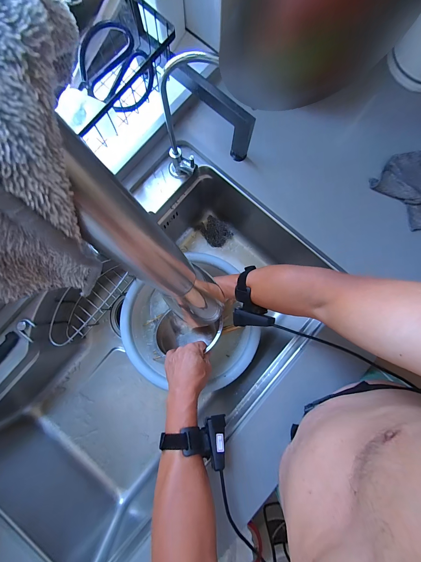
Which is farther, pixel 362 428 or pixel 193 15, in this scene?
pixel 193 15

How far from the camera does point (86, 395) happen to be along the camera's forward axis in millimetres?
665

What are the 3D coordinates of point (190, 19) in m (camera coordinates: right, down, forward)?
(-0.039, -0.507, 0.474)

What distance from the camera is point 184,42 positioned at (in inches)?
19.95

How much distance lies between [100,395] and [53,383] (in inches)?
4.98

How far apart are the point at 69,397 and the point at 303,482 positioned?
62.2 centimetres

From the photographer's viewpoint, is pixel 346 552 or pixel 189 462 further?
pixel 189 462

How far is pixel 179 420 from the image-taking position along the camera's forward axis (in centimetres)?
38.3

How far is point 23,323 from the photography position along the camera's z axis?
0.472m

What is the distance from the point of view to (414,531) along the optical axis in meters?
0.156

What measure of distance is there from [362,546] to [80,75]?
61.5cm

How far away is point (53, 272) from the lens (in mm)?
139

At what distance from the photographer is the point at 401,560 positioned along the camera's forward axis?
15.5 centimetres

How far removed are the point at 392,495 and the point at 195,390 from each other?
288 millimetres

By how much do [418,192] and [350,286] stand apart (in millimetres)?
348

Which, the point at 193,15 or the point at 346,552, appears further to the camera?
the point at 193,15

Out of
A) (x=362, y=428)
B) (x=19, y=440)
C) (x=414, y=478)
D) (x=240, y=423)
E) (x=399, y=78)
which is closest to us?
(x=414, y=478)

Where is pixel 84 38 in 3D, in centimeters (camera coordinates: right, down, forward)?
(-17.8, -34.2, 34.6)

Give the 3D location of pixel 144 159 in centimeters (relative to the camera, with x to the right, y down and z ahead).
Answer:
(-12.8, -23.8, 47.9)

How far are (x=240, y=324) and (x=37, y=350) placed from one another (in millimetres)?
418

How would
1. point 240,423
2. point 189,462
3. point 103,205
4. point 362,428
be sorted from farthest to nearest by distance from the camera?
point 240,423, point 189,462, point 362,428, point 103,205

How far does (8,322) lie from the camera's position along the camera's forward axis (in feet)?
1.545

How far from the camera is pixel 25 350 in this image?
48.1 cm
